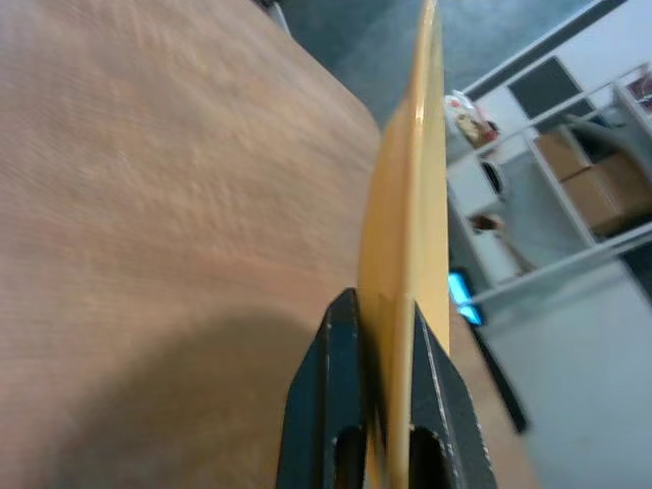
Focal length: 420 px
distance camera the spot at x=215, y=22

14.9 inches

How far into the scene is the spot at x=278, y=199, counting from the camera?

11.8 inches

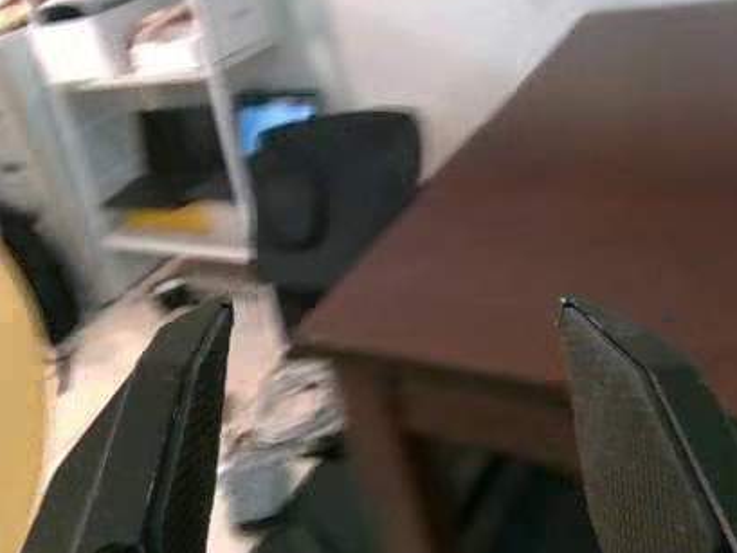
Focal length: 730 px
distance camera the spot at x=121, y=544

2.6 inches

How far into the scene is the spot at x=90, y=516, counting from the camera?

2.7 inches

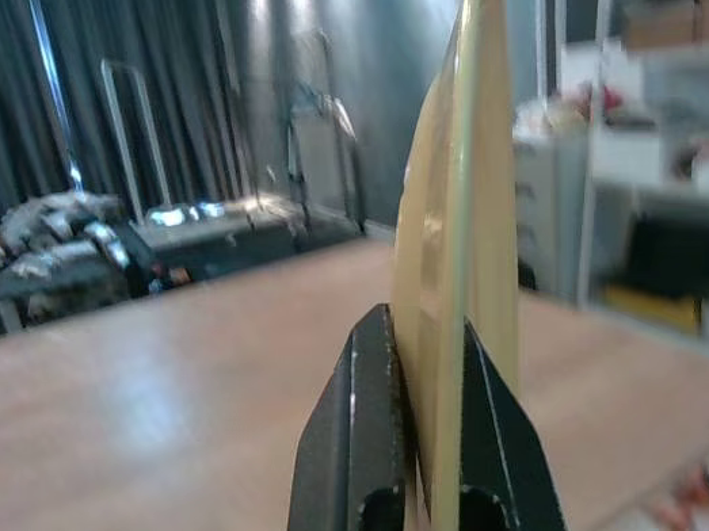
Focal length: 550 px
distance camera the spot at x=389, y=316

3.8 inches

How far into the scene is the spot at x=358, y=440, counting from the camera?

2.8 inches

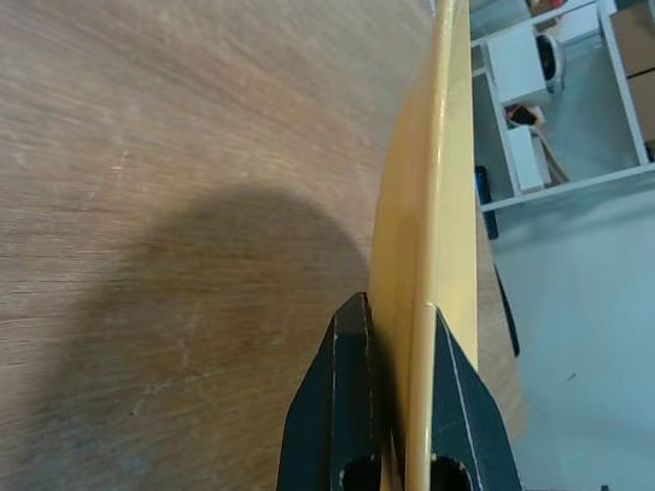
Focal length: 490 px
distance camera the spot at x=113, y=315

5.1 inches

How far into the scene is the spot at x=189, y=321, counting from the camera?

5.8 inches

